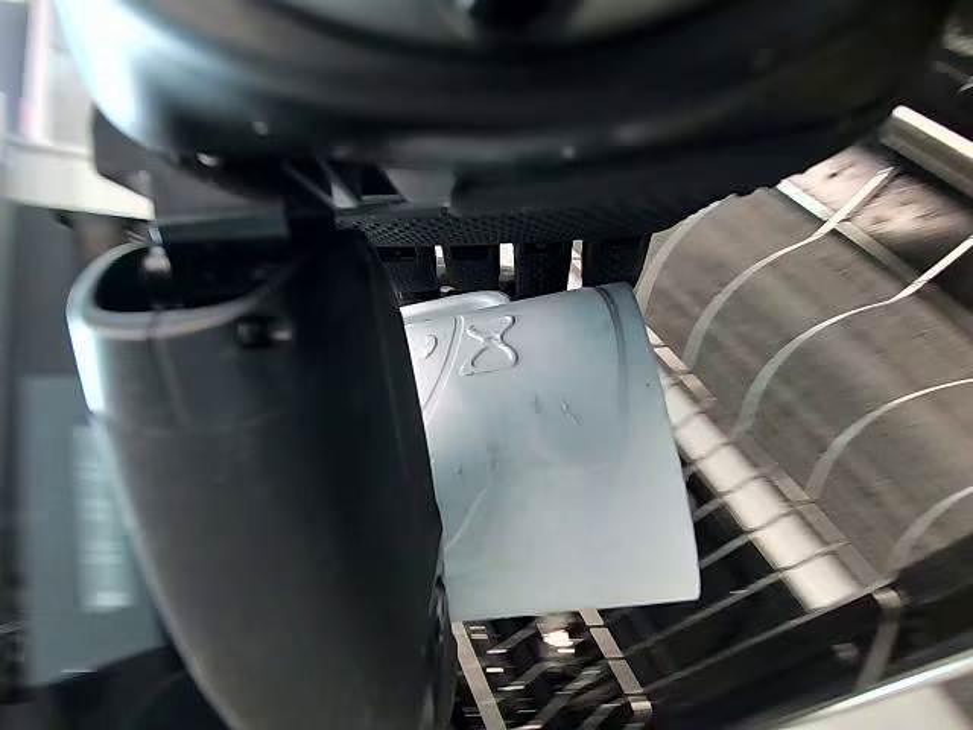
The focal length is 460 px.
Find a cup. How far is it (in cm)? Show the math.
Location: (548, 458)
Edges: (529, 298), (577, 609)
Size in pixels = √((577 - 529)² + (609 - 298)²) = 315 px
Actual size ≈ 6.5 cm
Distance from the camera = focal length × actual size / size in pixels = 460 × 6.5 / 315 = 9.5 cm
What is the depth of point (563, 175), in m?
0.055
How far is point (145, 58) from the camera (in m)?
0.043
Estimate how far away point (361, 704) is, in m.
0.065
